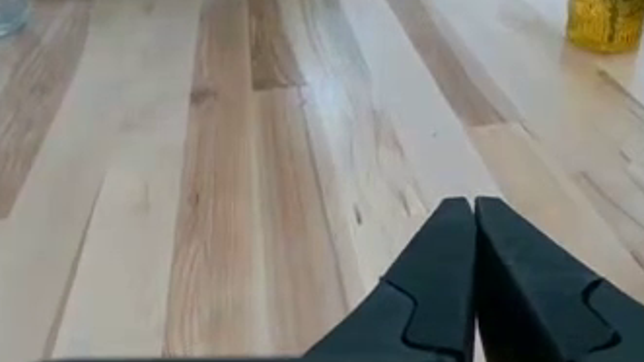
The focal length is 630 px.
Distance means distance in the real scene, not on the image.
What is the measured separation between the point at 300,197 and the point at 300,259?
0.046m

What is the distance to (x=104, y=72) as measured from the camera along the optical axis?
1.509ft

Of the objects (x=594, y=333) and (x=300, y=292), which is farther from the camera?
(x=300, y=292)

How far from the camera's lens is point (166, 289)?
297mm

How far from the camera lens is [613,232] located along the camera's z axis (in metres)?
0.303

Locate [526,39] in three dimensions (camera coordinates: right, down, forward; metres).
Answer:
(0.164, -0.113, 0.478)

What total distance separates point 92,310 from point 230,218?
2.95 inches

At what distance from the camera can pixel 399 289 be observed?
0.072m

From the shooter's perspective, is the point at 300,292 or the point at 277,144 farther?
the point at 277,144

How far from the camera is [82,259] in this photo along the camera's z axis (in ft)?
1.033

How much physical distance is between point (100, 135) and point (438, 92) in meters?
0.215

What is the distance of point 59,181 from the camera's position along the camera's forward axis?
36.4 cm

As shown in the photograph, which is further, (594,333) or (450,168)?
(450,168)

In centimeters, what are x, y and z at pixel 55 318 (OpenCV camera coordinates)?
(-11.1, 5.7, 28.9)

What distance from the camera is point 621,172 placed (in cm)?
34.0

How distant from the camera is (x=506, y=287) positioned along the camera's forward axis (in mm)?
77

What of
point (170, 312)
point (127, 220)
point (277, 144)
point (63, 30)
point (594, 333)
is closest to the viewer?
point (594, 333)

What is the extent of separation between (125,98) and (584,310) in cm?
40.3

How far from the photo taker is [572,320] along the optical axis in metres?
0.062

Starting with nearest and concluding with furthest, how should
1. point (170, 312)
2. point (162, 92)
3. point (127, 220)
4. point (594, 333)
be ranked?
point (594, 333)
point (170, 312)
point (127, 220)
point (162, 92)

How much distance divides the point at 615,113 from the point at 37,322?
341 mm

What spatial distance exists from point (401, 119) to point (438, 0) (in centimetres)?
20.1

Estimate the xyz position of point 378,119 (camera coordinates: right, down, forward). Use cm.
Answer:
(3.7, -3.9, 39.6)
